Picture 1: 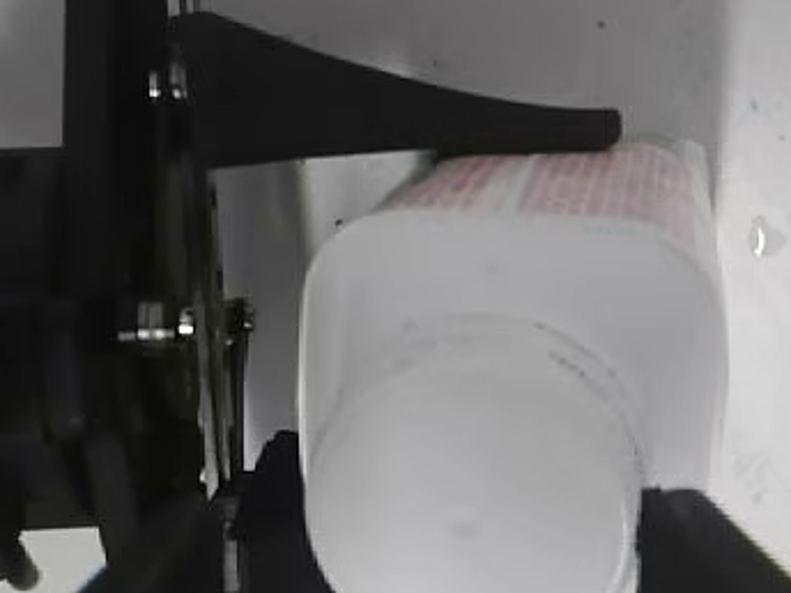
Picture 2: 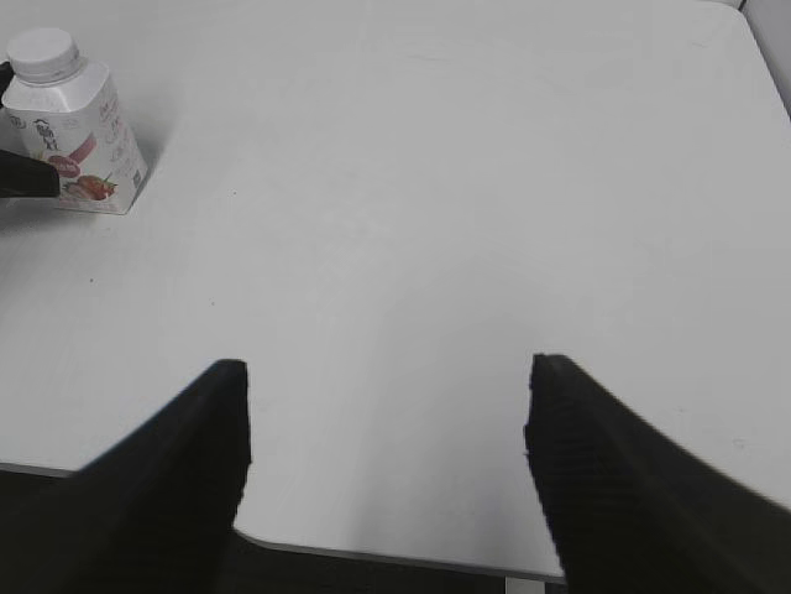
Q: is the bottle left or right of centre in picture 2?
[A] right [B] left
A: [B]
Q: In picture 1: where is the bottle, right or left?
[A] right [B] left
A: [A]
